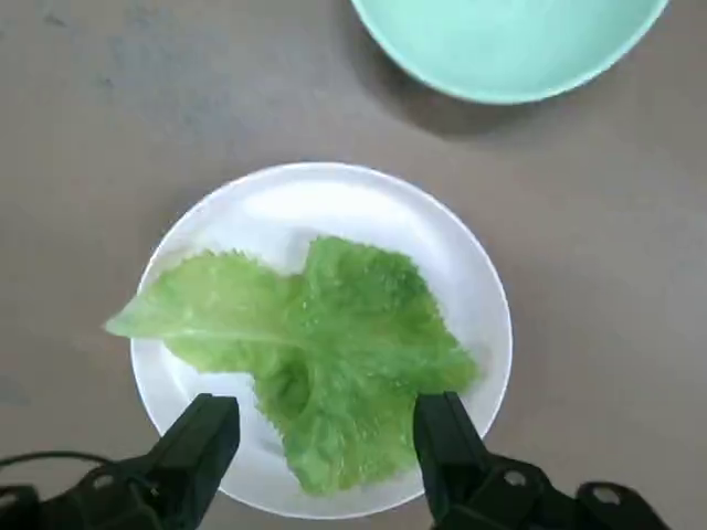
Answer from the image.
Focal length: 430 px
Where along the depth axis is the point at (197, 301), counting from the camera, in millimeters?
~199 mm
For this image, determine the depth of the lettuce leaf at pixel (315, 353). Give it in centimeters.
~21 cm
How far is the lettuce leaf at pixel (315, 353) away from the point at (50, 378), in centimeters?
~15 cm
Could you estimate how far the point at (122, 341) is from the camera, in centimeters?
~23 cm
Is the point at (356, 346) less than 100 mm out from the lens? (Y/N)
N
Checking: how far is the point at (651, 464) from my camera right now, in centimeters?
~24 cm
